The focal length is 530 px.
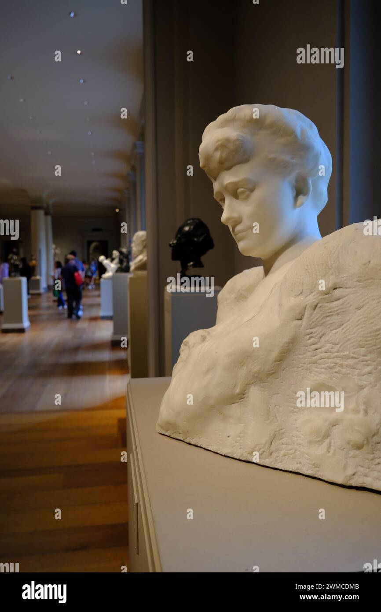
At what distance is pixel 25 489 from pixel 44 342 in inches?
283

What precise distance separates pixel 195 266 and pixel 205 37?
8.35 feet

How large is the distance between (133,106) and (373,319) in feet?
35.2

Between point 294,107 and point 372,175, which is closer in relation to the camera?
point 372,175

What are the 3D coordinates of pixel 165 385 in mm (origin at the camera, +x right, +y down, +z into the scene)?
(-135, 433, 2883)

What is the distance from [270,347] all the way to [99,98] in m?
10.1

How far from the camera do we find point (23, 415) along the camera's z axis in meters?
5.55

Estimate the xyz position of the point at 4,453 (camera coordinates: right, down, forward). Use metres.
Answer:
(-1.57, 1.24, 4.45)

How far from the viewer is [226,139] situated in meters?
1.82

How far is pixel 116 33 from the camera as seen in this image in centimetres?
759

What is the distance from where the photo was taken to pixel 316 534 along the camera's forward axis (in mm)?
1366

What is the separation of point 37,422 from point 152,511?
4.12 m

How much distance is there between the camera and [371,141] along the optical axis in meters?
2.78

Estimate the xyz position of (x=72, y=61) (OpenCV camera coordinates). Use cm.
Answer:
(-192, -397, 860)

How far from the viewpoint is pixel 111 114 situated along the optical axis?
11789 millimetres

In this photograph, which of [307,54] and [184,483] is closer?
[184,483]

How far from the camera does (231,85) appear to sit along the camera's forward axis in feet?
17.8

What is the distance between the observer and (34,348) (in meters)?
9.96

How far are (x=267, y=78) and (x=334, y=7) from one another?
4.63 ft

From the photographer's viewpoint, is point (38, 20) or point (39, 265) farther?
point (39, 265)

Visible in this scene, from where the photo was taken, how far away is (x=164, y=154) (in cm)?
556
